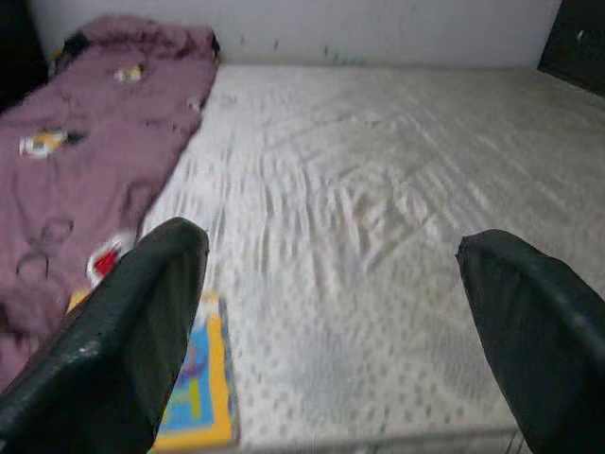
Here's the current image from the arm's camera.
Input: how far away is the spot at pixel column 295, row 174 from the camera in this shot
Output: roughly 772mm
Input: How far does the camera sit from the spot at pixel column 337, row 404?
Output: roughly 392mm
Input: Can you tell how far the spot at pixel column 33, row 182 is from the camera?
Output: roughly 673mm
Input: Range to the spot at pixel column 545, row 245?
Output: roughly 616mm
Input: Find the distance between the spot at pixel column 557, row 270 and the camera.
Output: roughly 74mm
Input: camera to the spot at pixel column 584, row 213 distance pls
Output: roughly 702mm
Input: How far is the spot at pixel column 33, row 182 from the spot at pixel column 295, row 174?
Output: roughly 464mm
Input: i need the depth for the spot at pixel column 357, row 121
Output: roughly 1016mm
